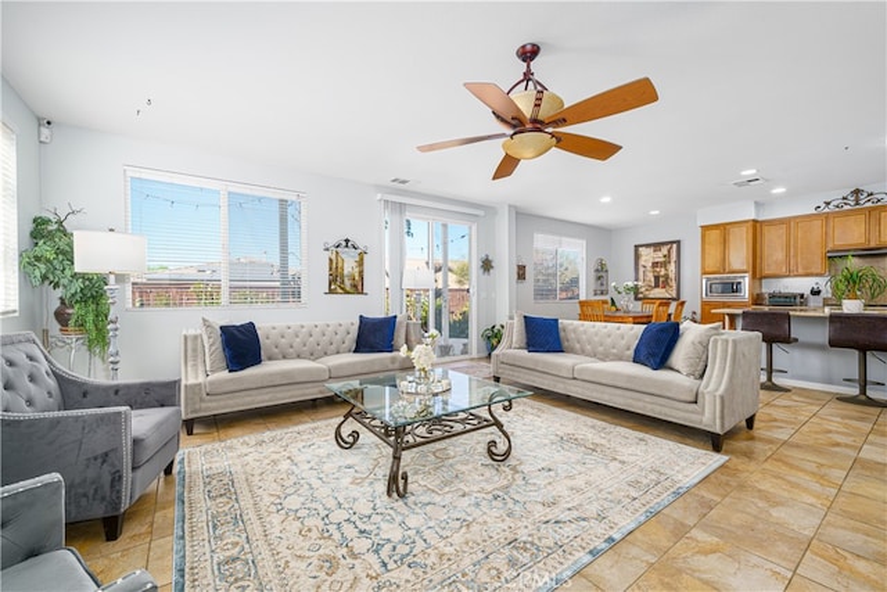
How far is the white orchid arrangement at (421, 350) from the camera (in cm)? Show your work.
Opposite edges: (426, 333), (426, 371)
Real span ≈ 27.9 cm
Span in the image = 371 - 333 = 38 px
Focal length ≈ 390 px
Distance from the camera = focal length · real span / span in the image = 390 · 27.9 / 38 = 286.3 cm
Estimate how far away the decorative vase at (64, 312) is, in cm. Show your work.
Opposite edges: (66, 300), (59, 326)
Real span ≈ 23.3 cm
Span in the image = √((66 - 59)² + (326 - 300)²) = 27 px
Distance from the camera = focal length · real span / span in the image = 390 · 23.3 / 27 = 336.6 cm
